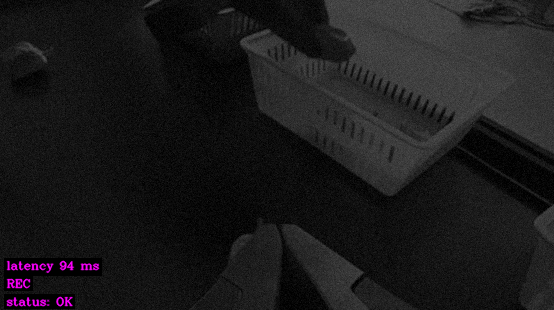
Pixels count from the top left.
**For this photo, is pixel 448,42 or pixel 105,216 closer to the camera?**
Pixel 105,216 is nearer.

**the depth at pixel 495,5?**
Approximately 278.8 cm.

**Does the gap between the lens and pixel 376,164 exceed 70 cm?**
no

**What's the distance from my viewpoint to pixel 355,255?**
24.0 cm or so.

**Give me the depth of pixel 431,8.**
It's about 275.1 cm away.

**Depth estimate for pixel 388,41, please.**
Depth: 34.0 cm.

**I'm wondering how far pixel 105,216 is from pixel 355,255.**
roughly 15.1 cm

